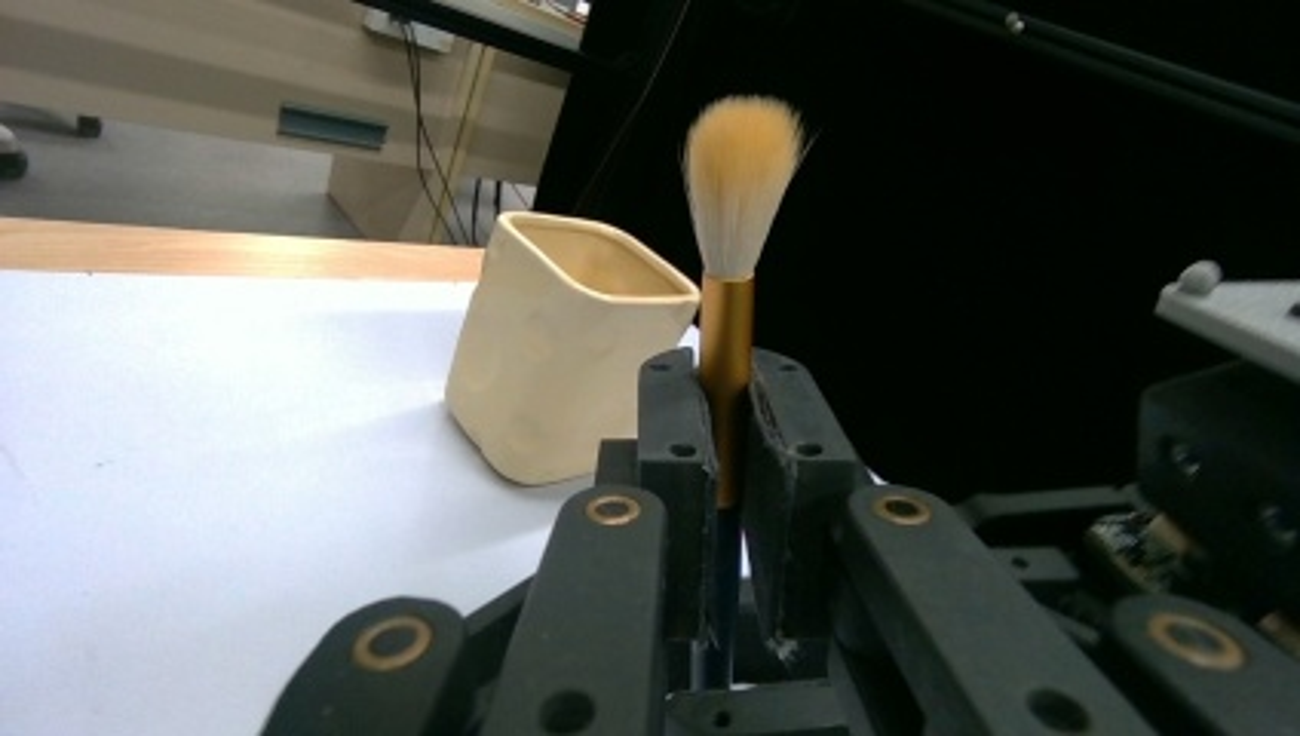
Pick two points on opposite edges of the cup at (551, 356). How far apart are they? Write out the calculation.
Actual span ≈ 13.6 cm
Edges: (494, 471), (615, 230)
Apparent span = sqrt((615 - 494)^2 + (471 - 230)^2) = 270 px
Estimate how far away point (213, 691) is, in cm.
19.2
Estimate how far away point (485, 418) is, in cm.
31.1
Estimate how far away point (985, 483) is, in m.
0.957
